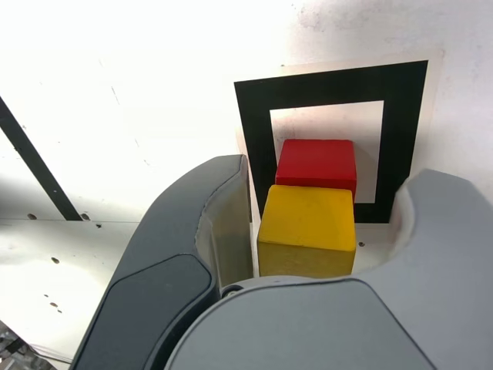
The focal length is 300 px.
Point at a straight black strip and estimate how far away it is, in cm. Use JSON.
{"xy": [12, 130], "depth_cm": 22.8}
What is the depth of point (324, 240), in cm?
12.1
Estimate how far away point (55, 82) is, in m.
0.195
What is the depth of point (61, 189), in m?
0.257
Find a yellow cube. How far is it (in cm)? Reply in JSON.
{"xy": [306, 238], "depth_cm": 12.3}
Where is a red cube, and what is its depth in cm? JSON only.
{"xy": [316, 163], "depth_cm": 15.9}
